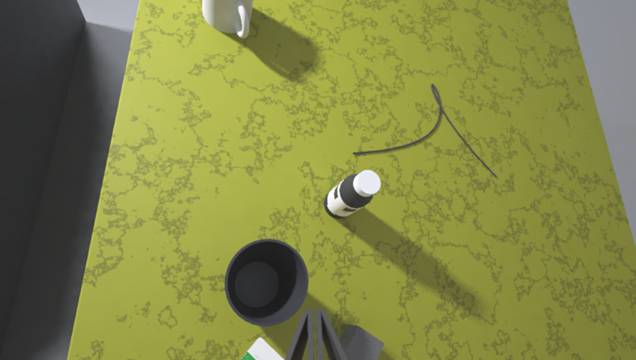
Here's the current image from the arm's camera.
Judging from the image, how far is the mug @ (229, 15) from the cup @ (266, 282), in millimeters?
392 millimeters
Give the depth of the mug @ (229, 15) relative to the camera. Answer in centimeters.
53.4 centimeters
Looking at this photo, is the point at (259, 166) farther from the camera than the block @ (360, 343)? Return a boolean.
true
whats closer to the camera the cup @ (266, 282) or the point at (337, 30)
the cup @ (266, 282)
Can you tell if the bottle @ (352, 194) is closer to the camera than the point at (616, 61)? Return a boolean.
true
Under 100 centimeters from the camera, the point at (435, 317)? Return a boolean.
true
